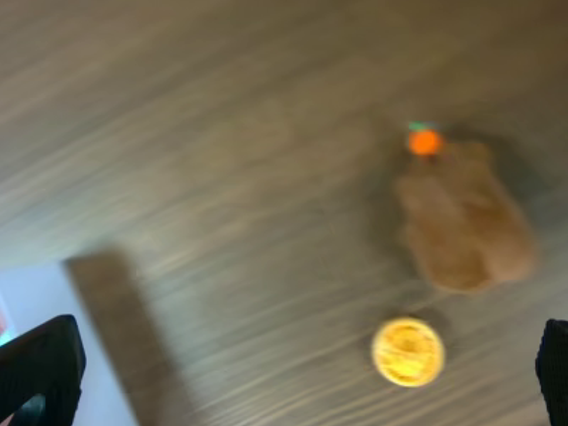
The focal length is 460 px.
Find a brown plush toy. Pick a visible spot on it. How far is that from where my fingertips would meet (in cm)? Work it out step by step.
Where the fingertips would meet: pixel (312, 339), depth ≈ 9.5 cm
Brown plush toy: pixel (467, 235), depth ≈ 30.0 cm
Forward = object depth - fingertip depth = 30.0 - 9.5 = 20.5 cm
Right of the fingertips ≈ 10.1 cm
Down from the fingertips ≈ 0.7 cm
Distance = √(forward² + right² + down²) = √(20.5² + 10.1² + 0.7²) = 22.9 cm
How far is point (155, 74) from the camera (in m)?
0.436
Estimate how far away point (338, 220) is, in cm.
39.8
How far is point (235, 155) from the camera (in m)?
0.417
